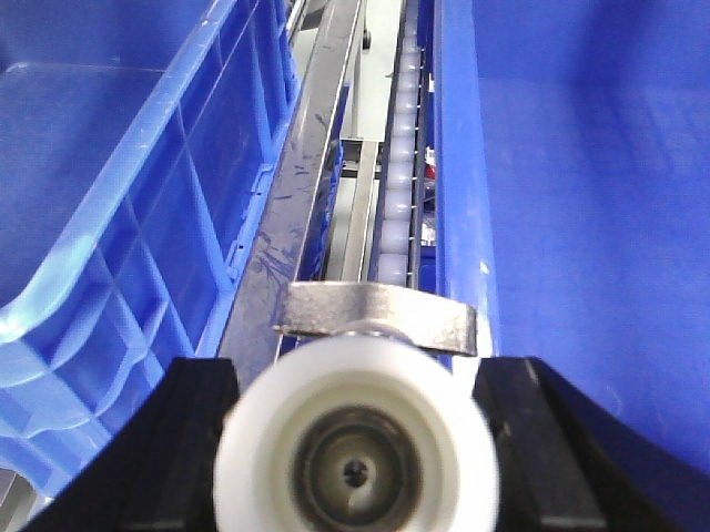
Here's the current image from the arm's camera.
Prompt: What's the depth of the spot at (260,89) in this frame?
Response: ~40.6 cm

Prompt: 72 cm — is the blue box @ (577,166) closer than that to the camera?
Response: Yes

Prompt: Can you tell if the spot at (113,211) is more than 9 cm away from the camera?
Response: Yes

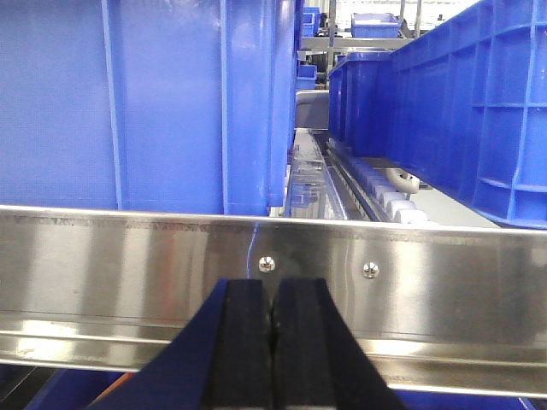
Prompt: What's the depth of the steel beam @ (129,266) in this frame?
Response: ~25.0 cm

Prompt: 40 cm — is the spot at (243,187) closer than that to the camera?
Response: Yes

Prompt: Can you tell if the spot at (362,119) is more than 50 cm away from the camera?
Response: Yes

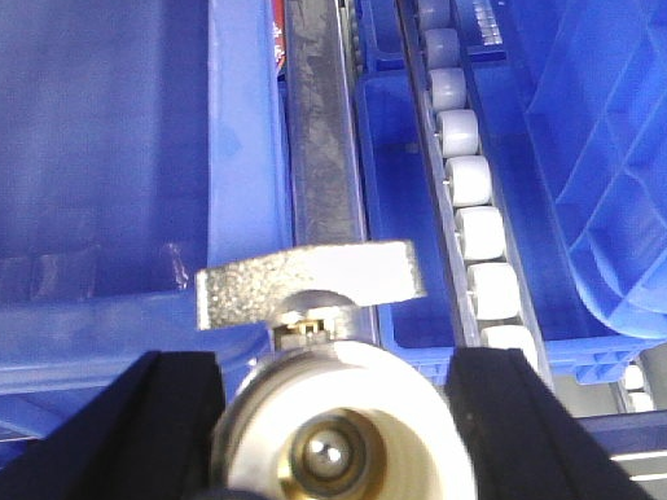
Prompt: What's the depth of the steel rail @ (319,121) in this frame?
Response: ~32.9 cm

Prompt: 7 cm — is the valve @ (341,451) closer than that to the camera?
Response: No

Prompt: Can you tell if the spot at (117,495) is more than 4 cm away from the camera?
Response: Yes

